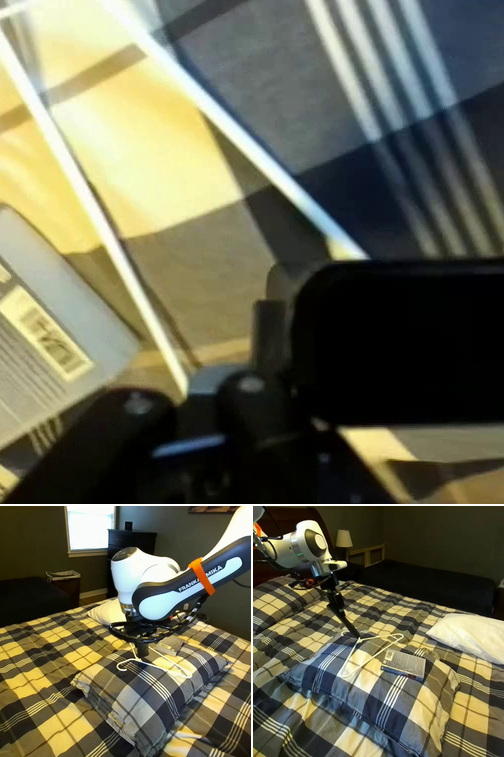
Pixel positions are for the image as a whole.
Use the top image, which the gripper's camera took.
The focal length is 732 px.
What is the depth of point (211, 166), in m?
0.325
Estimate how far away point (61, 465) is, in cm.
10.2
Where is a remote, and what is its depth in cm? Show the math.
Position in the image: (474, 342)
Edges: (472, 259), (475, 422)
Apparent span = √((475 - 472)² + (422 - 259)²) = 163 px
Physical span ≈ 2.3 cm
Depth = focal length × physical span / apparent span = 732 × 2.3 / 163 = 10.3 cm
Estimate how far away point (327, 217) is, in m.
0.319
